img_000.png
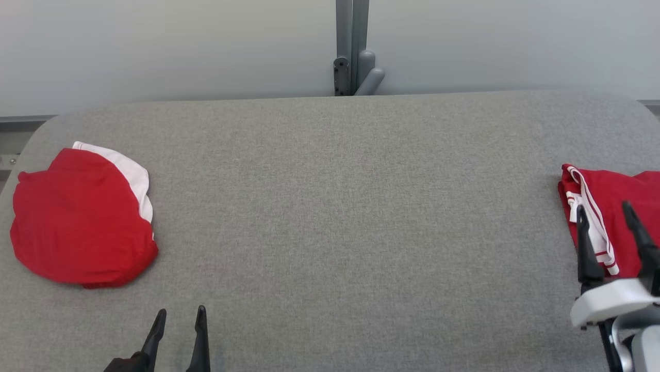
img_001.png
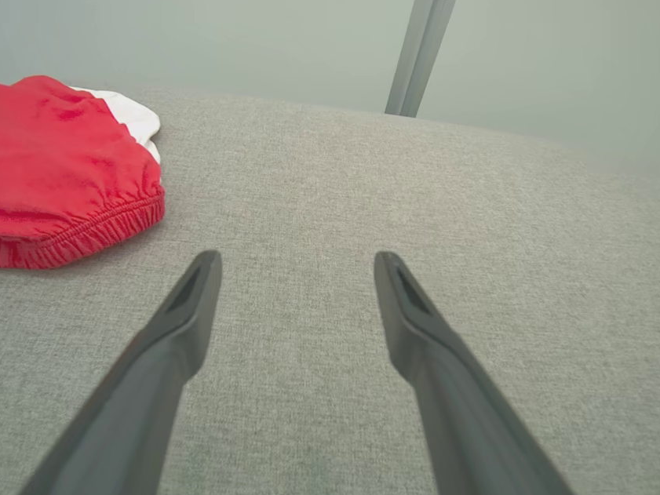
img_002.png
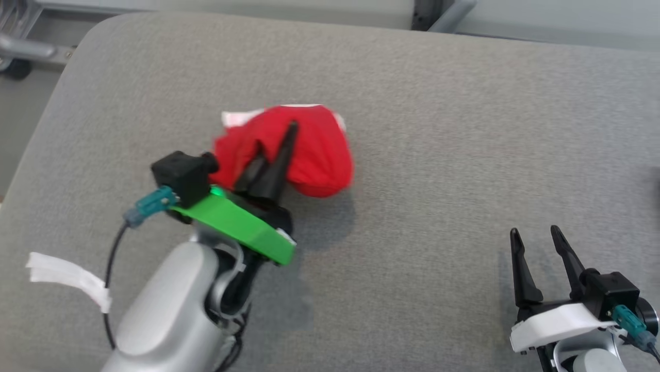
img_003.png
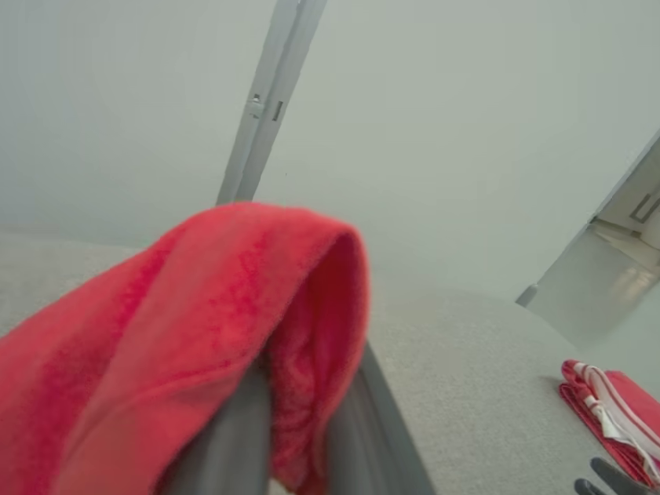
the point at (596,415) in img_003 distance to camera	0.440 metres
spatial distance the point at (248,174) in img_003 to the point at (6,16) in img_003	0.401 metres
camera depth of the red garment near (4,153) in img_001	0.185 metres
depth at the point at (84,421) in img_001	0.057 metres
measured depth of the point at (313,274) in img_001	0.219 metres
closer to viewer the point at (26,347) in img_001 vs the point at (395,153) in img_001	The point at (26,347) in img_001
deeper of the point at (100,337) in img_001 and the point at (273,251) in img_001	The point at (273,251) in img_001
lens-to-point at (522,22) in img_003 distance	0.721 metres
